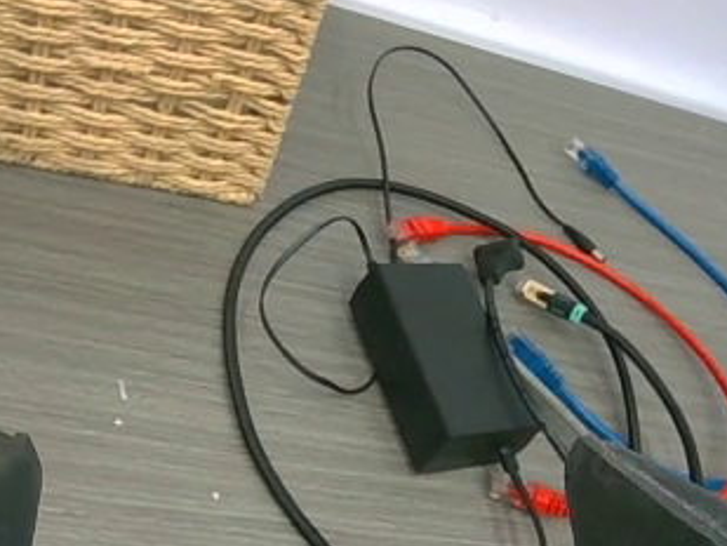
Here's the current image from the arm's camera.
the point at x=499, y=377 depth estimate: 45.7 centimetres
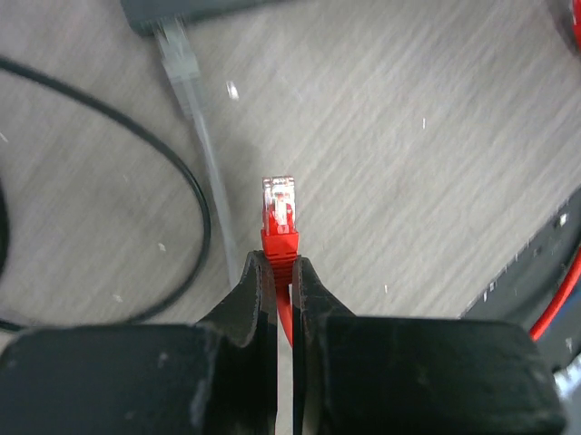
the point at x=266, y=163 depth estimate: 17.0 centimetres
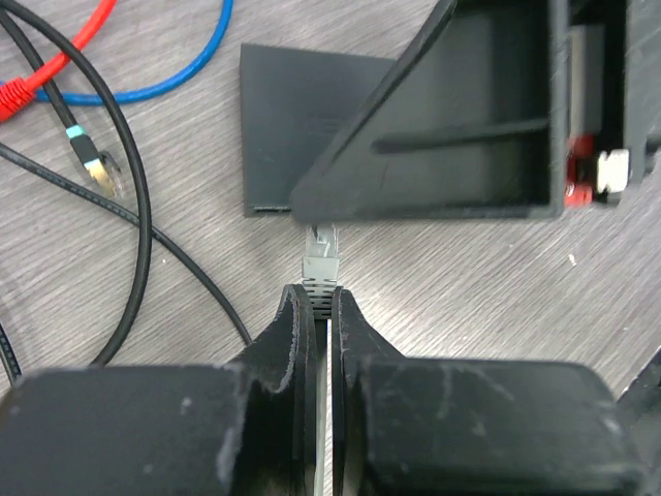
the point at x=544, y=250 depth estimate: 29.3 centimetres
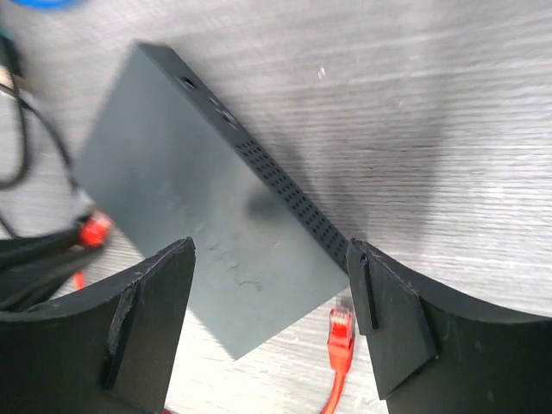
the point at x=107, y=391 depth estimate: 7.6 centimetres
